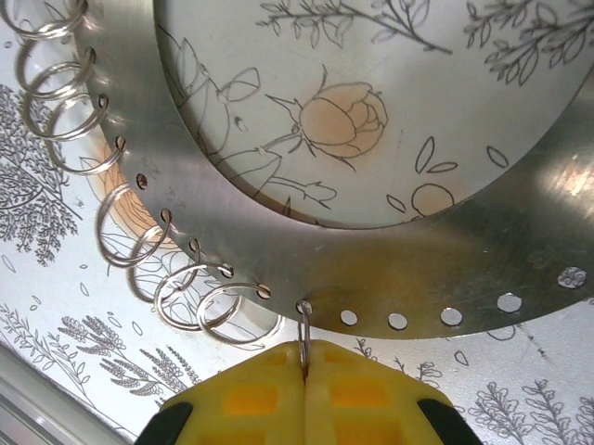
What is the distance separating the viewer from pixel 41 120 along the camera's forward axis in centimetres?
11.1

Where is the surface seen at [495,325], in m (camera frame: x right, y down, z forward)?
(0.042, 0.022, 0.077)

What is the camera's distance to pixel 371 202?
0.268 ft

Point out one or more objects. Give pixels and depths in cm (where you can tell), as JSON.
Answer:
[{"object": "single keyring", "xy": [304, 347]}, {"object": "bench", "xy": [56, 213], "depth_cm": 12.2}]

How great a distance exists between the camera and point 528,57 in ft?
0.209

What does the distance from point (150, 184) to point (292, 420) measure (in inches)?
2.87

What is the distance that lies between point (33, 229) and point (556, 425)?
167mm

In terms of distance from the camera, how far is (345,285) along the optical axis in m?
0.087

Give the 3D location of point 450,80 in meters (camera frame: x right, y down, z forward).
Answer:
(0.029, -0.027, 0.069)

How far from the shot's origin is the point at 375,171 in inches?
3.13

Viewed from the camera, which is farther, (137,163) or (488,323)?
(137,163)

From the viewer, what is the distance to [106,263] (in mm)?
120

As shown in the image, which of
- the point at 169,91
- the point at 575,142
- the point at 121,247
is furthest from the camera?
the point at 121,247

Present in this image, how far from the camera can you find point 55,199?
12.0 cm

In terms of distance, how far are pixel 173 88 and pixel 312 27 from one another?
39 mm

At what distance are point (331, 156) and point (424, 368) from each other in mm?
57

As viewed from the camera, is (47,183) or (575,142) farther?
(47,183)

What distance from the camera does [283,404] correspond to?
6.3 cm
